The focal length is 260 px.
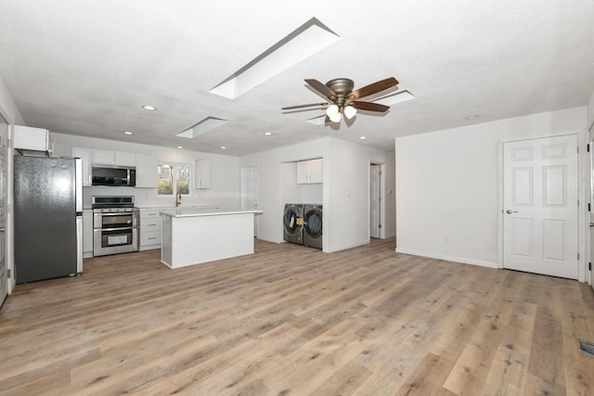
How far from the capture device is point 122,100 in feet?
10.7

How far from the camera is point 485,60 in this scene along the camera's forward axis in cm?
229

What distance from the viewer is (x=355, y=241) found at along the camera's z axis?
19.3 feet

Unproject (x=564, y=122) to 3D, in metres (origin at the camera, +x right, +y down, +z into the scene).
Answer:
(3.73, -1.05, 3.62)

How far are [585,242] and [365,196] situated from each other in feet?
11.6

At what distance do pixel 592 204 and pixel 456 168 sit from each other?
171 cm

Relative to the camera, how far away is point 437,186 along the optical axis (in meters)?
4.80

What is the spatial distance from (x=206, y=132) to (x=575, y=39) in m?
4.80

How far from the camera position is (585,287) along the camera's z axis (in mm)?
3322

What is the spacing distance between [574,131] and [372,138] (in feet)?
9.53

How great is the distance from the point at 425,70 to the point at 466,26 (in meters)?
0.65

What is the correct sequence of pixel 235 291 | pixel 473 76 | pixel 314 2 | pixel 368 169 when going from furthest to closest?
pixel 368 169 > pixel 235 291 > pixel 473 76 > pixel 314 2

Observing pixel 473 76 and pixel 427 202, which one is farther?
pixel 427 202

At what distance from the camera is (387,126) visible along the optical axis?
14.6ft

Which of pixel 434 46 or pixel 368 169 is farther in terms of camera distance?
pixel 368 169

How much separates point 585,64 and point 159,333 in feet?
14.5

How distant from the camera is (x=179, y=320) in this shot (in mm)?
2432

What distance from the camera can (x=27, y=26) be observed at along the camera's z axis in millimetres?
1839

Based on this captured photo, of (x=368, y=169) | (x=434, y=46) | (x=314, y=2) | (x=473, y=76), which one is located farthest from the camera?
(x=368, y=169)

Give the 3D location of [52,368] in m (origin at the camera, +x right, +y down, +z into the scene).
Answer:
(-1.65, 1.15, 1.75)

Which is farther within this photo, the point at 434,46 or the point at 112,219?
the point at 112,219

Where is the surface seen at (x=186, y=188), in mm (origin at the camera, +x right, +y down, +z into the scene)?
(-2928, -245, 6871)

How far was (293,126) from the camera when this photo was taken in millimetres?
4484
